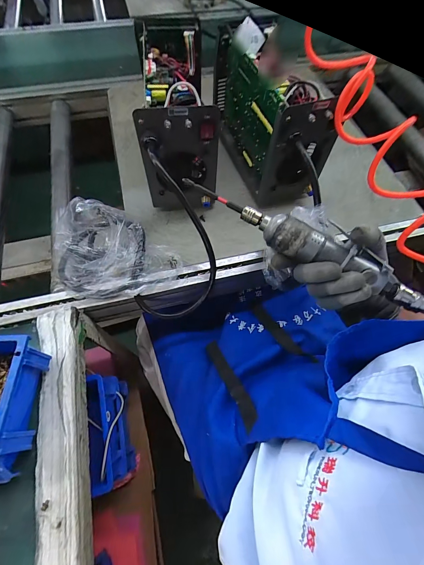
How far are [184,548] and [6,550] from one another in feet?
2.58

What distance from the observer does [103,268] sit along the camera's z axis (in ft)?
1.47

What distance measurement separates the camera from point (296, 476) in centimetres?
21.4

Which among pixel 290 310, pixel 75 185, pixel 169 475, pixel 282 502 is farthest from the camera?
pixel 75 185

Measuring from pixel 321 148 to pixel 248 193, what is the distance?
16.4 cm

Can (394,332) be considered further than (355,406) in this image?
Yes

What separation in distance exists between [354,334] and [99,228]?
444 mm

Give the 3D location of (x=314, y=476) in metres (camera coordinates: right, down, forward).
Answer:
(0.075, 0.142, 0.200)

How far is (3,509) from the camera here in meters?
0.33

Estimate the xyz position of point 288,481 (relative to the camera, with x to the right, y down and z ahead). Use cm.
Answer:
(6.1, 16.0, 21.9)

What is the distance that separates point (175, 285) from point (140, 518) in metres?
0.53

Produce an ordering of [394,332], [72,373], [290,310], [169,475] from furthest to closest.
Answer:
[169,475]
[290,310]
[72,373]
[394,332]

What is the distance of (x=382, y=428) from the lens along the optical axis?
0.19 meters

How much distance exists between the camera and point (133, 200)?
602 millimetres

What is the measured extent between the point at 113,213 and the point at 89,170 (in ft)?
3.79

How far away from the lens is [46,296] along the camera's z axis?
47.2cm

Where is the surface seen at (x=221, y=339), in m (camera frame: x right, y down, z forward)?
(0.019, 0.114, 0.547)

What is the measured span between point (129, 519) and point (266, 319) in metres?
0.53

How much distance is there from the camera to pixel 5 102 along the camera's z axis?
2.433 feet

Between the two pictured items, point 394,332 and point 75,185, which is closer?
point 394,332

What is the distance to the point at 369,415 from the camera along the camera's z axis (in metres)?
0.21

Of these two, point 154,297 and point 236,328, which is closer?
point 154,297

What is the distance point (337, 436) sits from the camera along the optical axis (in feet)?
0.65
